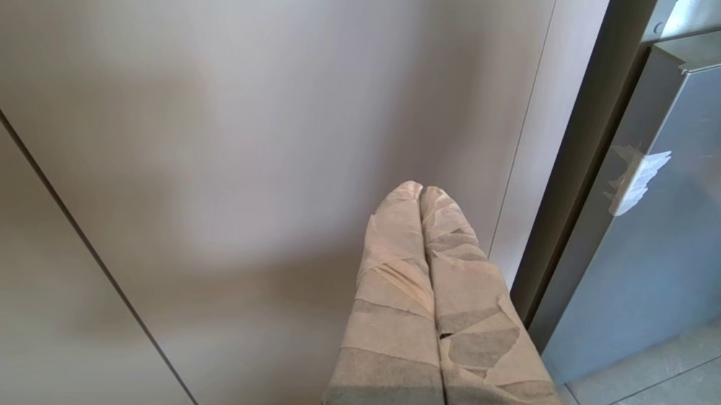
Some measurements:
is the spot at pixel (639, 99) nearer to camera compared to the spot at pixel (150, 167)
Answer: no
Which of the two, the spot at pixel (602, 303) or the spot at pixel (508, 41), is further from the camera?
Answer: the spot at pixel (602, 303)
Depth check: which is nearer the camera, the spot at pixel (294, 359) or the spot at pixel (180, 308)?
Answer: the spot at pixel (180, 308)
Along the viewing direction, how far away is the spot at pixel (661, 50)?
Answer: 47.3 centimeters
